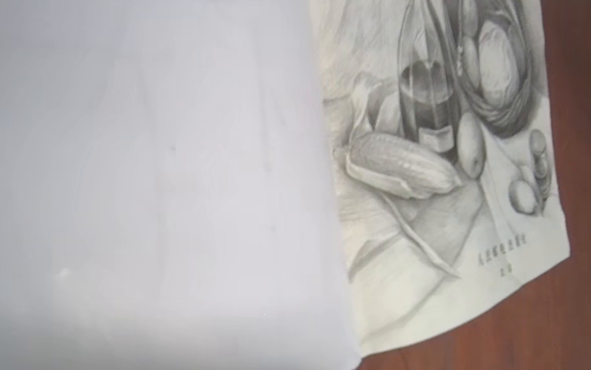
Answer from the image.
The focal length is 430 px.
<question>Which one is deeper in the image, pixel (263, 86) or pixel (465, 129)?</question>
<answer>pixel (465, 129)</answer>
<question>What distance separates pixel (263, 86) from pixel (423, 207) in millimeters? Number only.</question>
<answer>89</answer>
<question>Between pixel (465, 129) and pixel (458, 194), how far is it in millimeters? Number only.</question>
<answer>30</answer>
<question>For this image, is pixel (500, 340) less than 100 mm away from the camera?</question>
<answer>no</answer>
